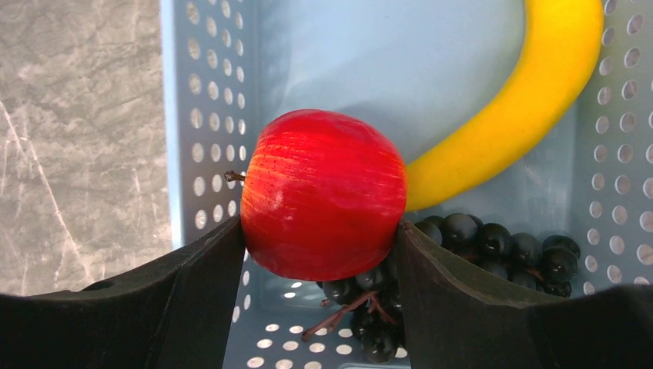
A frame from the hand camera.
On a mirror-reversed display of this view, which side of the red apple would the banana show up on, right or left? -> left
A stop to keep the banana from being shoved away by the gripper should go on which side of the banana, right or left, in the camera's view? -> right
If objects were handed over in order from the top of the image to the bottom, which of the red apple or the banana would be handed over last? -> the red apple
